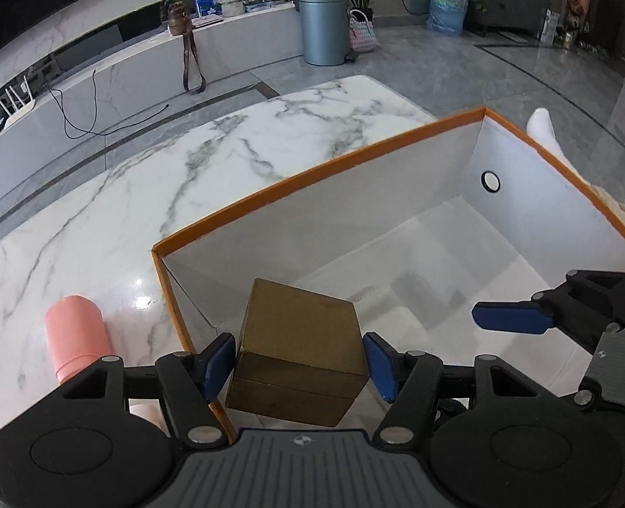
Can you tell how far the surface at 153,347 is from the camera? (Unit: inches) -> That's 10.0 in.
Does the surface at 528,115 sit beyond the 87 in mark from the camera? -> no
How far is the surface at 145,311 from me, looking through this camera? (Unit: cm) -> About 27.5 cm from the camera.
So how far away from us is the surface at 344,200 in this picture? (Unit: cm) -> Looks like 23.6 cm.
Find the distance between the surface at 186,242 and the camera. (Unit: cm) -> About 17.8 cm.
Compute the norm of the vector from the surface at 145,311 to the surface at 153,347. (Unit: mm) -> It's about 39 mm.
